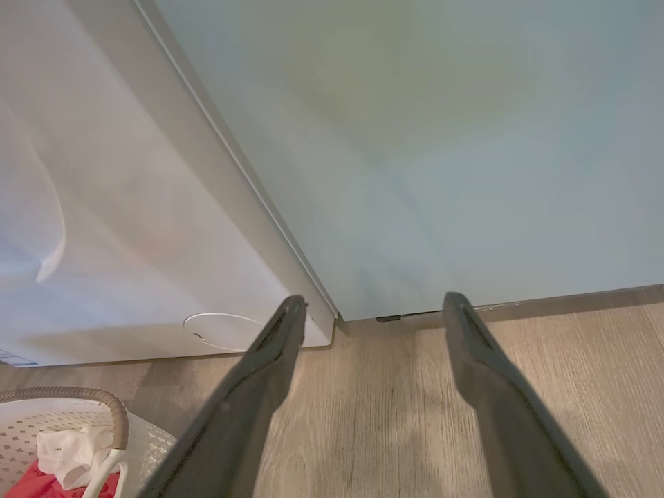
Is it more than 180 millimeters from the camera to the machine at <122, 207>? yes
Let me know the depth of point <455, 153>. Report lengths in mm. approx. 209 millimeters
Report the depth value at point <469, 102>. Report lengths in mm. approx. 184 millimeters
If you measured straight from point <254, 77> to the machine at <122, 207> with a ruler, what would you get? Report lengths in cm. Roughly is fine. approx. 15 centimeters
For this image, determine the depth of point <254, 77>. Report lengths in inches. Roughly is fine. approx. 7 inches
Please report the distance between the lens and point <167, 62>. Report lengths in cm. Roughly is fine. approx. 20 centimeters
